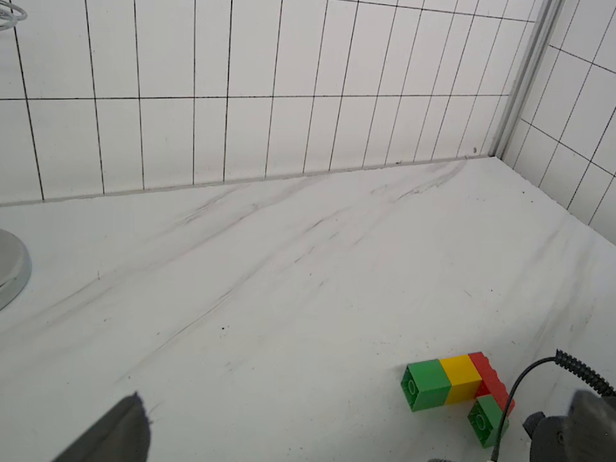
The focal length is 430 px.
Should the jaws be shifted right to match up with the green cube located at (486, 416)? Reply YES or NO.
YES.

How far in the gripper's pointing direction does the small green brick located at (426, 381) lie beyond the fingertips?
237 millimeters.

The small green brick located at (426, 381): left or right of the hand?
Right.

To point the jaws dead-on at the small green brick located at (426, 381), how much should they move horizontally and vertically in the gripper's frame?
Right 89 millimeters and down 291 millimeters.

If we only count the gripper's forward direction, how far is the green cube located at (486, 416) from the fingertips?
212 millimeters.

